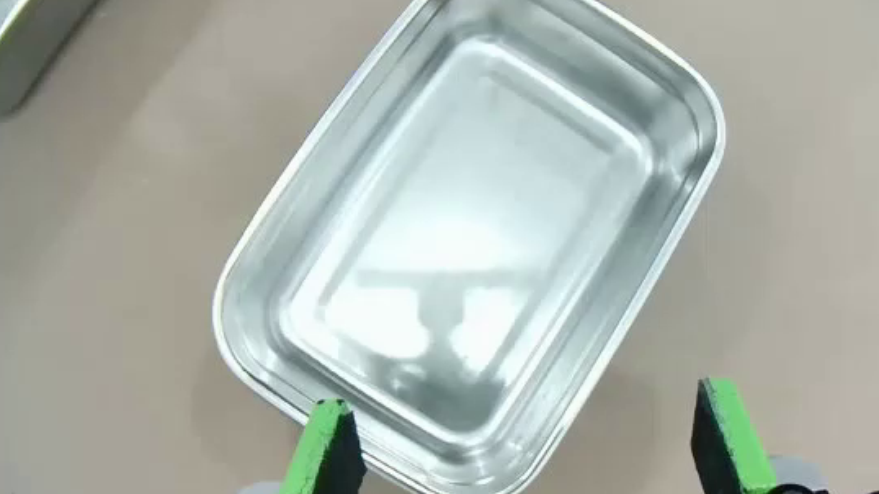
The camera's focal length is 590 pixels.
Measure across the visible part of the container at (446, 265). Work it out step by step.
Physical size ≈ 12.9 cm
Opposite edges: (316, 127), (628, 325)
Size in the image = √((628 − 316)² + (325 − 127)²) = 370 px
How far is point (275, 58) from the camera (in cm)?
24.7
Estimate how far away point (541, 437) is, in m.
0.204
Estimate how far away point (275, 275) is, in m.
0.237
